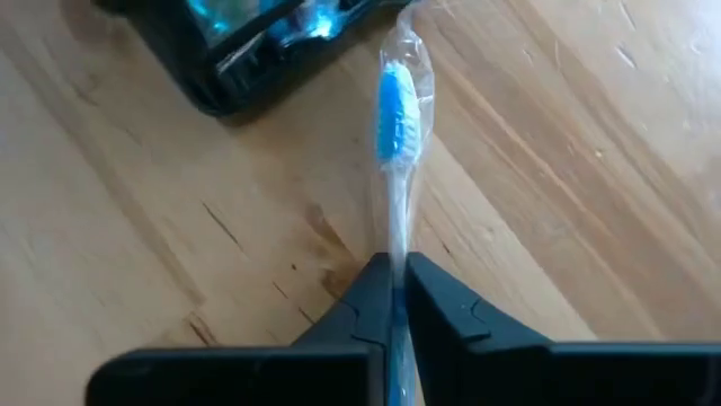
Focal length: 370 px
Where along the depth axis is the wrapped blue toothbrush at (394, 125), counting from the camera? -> 4.1 in.
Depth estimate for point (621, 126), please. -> 4.4 in.
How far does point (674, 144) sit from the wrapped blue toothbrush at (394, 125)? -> 3.4 in.
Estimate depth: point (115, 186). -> 4.2 in.
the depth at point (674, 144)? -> 4.4 in.
